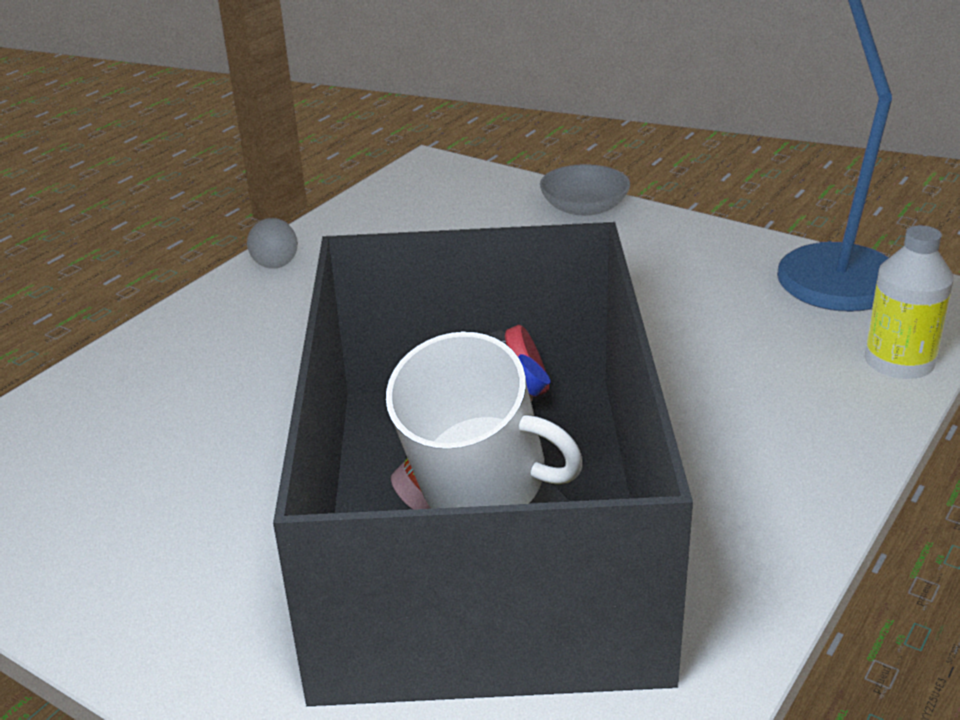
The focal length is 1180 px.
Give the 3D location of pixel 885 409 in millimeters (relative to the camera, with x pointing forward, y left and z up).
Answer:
(1082, -372, -45)

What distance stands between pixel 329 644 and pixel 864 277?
2.418 ft

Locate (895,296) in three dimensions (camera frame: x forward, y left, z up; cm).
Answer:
(108.2, -38.1, 5.8)

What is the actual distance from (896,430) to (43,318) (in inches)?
101.43

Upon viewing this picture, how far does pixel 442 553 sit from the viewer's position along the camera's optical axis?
2.446ft

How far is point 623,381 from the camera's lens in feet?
3.257

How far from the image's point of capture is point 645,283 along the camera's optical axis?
1.288 metres

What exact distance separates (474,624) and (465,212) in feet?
2.481

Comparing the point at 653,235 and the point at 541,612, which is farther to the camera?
the point at 653,235

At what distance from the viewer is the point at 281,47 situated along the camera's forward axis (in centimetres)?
331.7

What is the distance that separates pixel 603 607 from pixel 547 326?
1.227 ft

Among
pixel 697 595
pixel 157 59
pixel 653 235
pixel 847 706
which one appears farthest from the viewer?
pixel 157 59

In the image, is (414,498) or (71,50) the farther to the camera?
(71,50)

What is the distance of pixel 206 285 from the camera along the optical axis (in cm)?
132.2

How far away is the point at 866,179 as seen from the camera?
1.160 meters

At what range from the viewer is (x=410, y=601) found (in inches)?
30.24

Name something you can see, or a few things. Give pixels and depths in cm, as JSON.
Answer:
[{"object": "mug", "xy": [466, 407], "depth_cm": 83.2}, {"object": "bowl", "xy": [584, 189], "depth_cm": 147.4}]

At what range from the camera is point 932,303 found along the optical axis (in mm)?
1075
